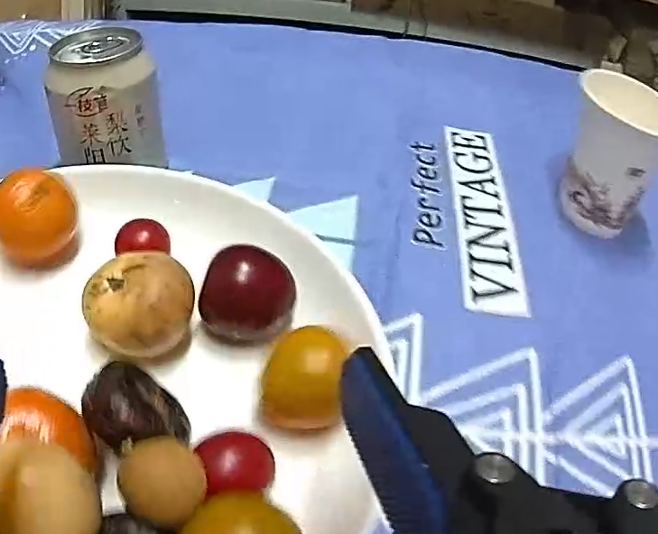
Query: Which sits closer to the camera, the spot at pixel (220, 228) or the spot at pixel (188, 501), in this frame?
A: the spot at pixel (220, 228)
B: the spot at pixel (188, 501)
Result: B
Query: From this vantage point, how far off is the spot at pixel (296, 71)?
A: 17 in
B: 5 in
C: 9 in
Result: A
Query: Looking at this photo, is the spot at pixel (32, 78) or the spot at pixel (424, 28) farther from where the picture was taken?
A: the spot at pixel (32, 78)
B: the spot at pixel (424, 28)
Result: B
